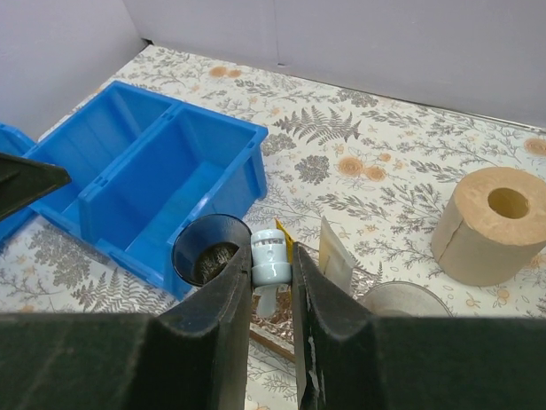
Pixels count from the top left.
Given the cup at 209,251 and the toothpaste at 271,261, return the one closer to the camera. Answer: toothpaste
The spot at pixel 424,58 closer than 1200 mm to the lens? Yes or no? Answer: Yes.
Which sits in front relative to the camera, the spot at pixel 213,394 or the spot at pixel 131,297? Answer: spot at pixel 213,394
What distance is the spot at pixel 263,178 from the camera at? Report lengths in millimetres. Answer: 515
